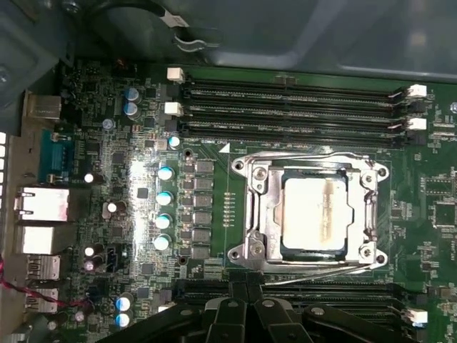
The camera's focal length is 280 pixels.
**How far does the cpu at [314, 214] lie from the point of view of this shot?**
17.4 centimetres

**Give the depth of the green motherboard at [108, 156] relative to the camera.**
17.6 centimetres

**The point at [356, 250] — depth?**
17.7 centimetres

**The point at [56, 114] — depth?**
15.1 centimetres

**From this vantage point, how far off is the point at [257, 181]?**
17.6 centimetres

**Camera-to-point at [78, 78] range?**
17.7 centimetres

